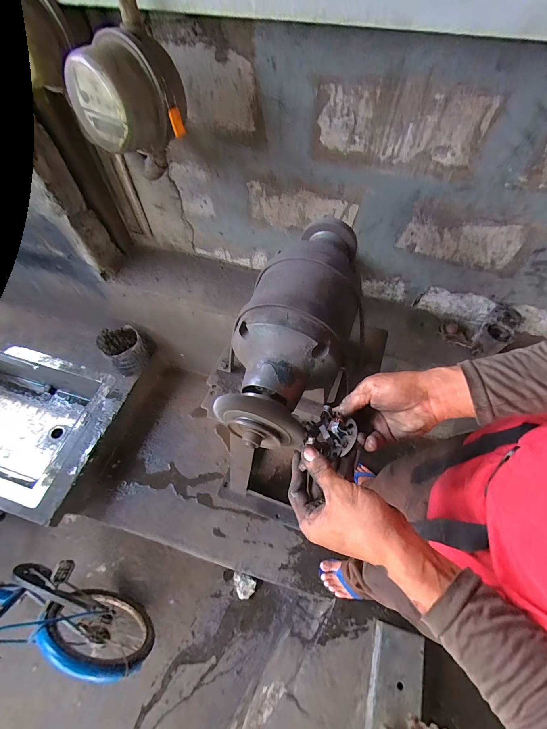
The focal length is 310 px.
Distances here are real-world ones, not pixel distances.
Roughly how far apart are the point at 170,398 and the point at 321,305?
3.977 feet

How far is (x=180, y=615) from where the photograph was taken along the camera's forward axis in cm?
173.9

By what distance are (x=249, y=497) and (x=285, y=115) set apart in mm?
1210

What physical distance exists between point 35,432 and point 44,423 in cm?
5.1

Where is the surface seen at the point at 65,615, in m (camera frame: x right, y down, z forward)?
(-0.961, 1.162, 1.453)

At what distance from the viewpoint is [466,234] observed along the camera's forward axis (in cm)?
78.7

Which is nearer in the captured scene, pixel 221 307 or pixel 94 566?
pixel 221 307

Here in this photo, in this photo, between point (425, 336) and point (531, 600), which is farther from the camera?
point (425, 336)

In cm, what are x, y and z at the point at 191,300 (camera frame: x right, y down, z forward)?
(-28.2, -22.0, 107.4)

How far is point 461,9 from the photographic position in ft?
1.629

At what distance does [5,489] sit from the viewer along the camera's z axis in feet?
3.701

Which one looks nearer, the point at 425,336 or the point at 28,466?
the point at 425,336

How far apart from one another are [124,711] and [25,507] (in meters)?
1.318

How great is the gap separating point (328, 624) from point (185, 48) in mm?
1596

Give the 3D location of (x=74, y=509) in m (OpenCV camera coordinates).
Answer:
(-0.744, 0.542, 1.174)

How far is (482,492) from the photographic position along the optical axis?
374 millimetres

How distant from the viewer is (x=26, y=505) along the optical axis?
1.098m

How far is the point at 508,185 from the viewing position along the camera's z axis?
2.222 feet

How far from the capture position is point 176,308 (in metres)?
1.115

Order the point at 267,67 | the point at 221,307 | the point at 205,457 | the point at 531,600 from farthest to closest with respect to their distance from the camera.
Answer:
1. the point at 205,457
2. the point at 221,307
3. the point at 267,67
4. the point at 531,600

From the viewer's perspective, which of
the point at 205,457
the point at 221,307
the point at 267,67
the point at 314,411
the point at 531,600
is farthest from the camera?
the point at 205,457

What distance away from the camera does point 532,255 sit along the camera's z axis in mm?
783

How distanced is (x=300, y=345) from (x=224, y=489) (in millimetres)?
1026
